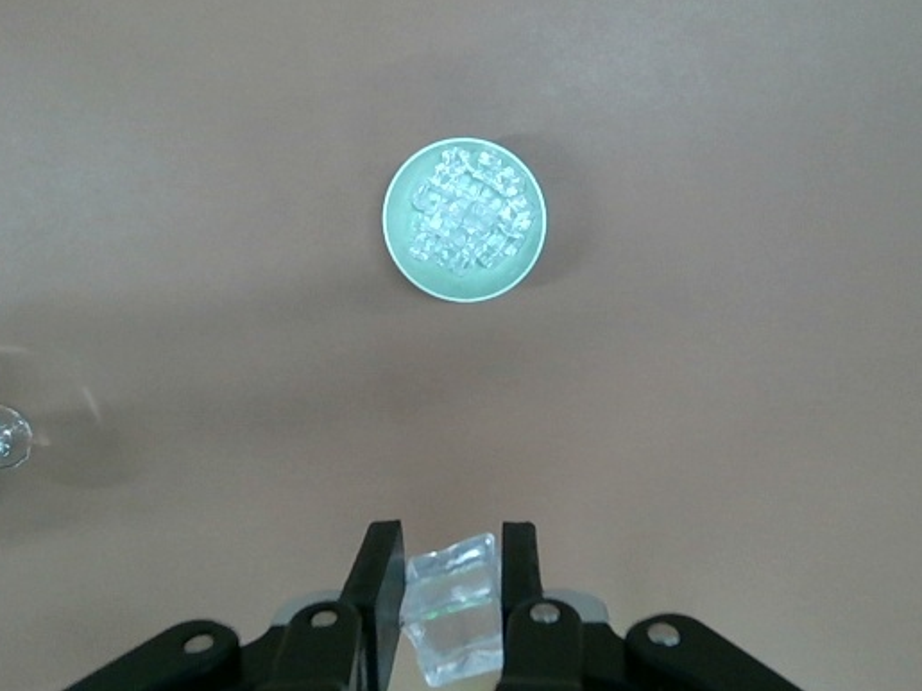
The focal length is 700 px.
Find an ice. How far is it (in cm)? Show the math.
Pixel: (461, 206)
Opposite edges: (449, 269), (493, 154)
Span in pixels = sqrt((493 - 449)**2 + (269 - 154)**2) = 123 px
Real span ~ 10.4 cm
Distance from the camera = focal length * real span / span in pixels = 700 * 10.4 / 123 = 59.2 cm
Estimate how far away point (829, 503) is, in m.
0.66
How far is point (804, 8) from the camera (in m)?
0.56
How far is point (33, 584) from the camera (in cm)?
73.4
